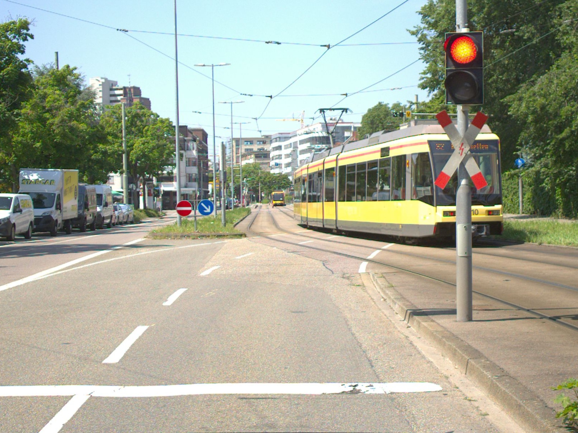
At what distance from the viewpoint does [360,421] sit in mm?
8276

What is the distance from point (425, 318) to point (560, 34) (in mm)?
42721

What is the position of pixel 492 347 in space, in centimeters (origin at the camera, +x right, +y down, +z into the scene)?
(180, 115, 1098)

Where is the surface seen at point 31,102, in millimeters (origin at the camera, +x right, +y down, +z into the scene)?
(-11577, -5097, 55652)

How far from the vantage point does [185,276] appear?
74.5ft

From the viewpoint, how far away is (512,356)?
34.0 ft

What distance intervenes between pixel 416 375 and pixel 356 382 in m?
0.59

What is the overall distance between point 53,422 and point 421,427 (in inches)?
96.6

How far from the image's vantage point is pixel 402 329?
13.6 meters

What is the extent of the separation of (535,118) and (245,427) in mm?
45909

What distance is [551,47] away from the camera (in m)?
54.6

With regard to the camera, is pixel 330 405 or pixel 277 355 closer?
pixel 330 405

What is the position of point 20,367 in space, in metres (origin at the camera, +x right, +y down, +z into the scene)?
(-2.37, 1.32, 10.90)

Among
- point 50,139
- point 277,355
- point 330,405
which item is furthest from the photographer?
point 50,139

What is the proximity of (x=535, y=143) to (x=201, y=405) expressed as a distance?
5721 centimetres

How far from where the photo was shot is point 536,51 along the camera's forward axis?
56.2 meters

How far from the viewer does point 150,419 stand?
8.42 meters

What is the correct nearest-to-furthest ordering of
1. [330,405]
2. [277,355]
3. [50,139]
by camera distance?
1. [330,405]
2. [277,355]
3. [50,139]

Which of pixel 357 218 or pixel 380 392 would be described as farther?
pixel 357 218

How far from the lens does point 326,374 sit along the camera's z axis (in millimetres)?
10279

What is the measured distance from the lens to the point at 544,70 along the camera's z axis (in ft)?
181

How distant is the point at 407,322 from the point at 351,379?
14.1ft

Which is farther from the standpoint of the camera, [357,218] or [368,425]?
[357,218]
